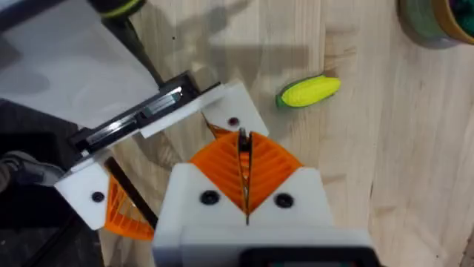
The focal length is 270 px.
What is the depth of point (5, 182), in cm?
117.1
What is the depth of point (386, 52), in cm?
38.5
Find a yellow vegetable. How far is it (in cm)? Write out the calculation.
Location: (309, 90)
Endpoints: (275, 102), (340, 80)
Apparent size = sqrt((340 - 275)^2 + (102 - 80)^2) = 69 px
Real size ≈ 9.2 cm
Distance from the camera = focal length * real size / apparent size = 270 * 9.2 / 69 = 36.0 cm
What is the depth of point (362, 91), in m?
0.398
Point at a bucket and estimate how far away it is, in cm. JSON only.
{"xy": [434, 18], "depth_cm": 30.6}
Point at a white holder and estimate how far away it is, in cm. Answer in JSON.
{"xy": [231, 112], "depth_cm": 22.2}
